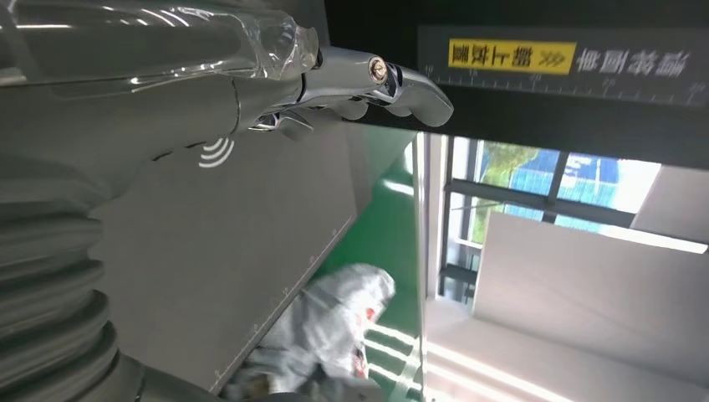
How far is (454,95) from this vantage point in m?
0.322
